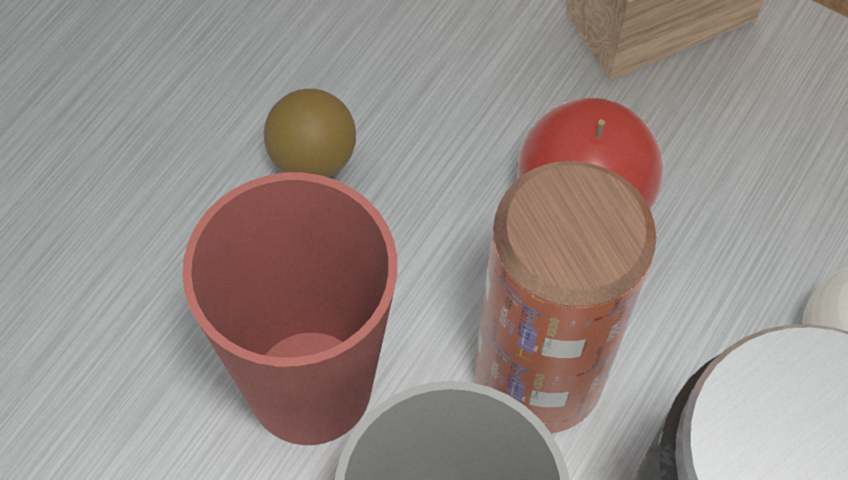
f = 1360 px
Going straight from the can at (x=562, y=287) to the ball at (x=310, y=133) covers 17.4 centimetres.
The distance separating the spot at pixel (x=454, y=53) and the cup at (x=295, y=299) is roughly 15.8 centimetres.
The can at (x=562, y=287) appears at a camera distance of 42.9 centimetres.
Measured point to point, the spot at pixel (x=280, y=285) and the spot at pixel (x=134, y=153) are 12.0 centimetres apart.
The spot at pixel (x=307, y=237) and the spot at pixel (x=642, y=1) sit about 18.4 centimetres from each other.
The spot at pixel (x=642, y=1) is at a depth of 57.5 centimetres.
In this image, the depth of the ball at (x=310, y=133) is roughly 56.6 centimetres.
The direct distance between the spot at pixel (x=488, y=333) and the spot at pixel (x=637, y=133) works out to 11.5 centimetres.
